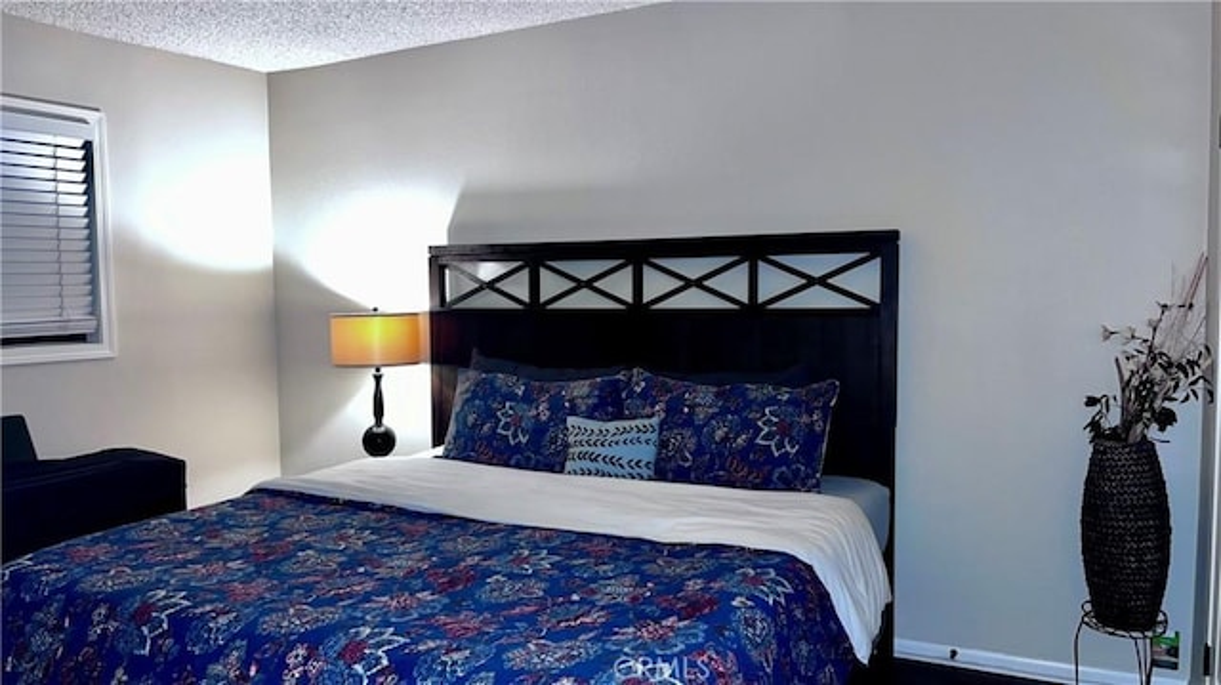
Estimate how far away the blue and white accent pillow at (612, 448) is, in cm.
321.7
